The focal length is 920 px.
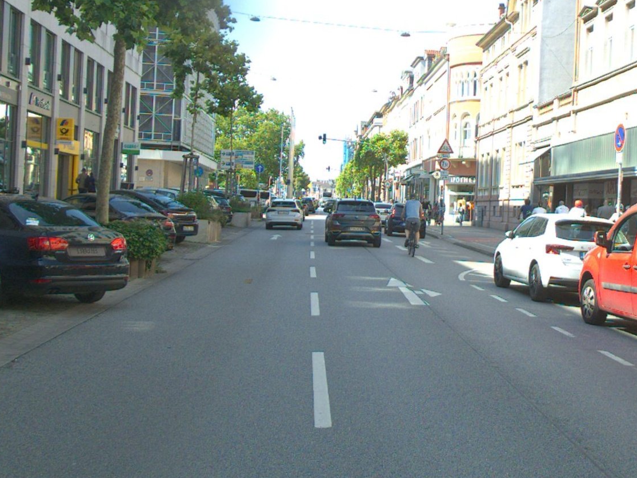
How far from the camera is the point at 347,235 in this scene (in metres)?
30.2

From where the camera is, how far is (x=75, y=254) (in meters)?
12.5

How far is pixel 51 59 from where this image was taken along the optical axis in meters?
43.8

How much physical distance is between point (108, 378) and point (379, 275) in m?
11.4

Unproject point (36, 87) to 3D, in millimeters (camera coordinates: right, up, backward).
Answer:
(-12342, 6391, -41564)

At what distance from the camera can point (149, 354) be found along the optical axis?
9297mm

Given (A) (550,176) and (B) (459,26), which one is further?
(B) (459,26)

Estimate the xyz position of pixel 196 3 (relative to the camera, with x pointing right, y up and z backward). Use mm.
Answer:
(-2295, 4255, -17592)

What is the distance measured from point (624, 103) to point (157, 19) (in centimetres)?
2116

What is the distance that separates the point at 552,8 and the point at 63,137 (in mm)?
25140

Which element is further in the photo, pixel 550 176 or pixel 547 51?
pixel 547 51

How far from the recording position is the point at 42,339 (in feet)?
33.9

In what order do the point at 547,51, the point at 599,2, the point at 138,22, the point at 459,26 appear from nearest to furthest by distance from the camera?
the point at 138,22 < the point at 599,2 < the point at 547,51 < the point at 459,26

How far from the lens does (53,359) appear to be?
351 inches

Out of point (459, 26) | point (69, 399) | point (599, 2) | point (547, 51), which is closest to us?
point (69, 399)

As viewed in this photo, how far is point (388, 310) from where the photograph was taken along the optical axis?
13.0m

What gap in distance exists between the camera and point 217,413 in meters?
6.82

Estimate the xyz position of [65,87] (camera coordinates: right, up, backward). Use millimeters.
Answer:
(-12371, 7121, -46360)

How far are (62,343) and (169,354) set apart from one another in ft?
4.93

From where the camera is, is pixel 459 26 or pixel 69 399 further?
pixel 459 26

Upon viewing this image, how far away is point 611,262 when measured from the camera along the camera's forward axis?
12050 mm

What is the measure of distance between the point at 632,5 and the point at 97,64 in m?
30.4

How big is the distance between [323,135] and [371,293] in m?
63.9
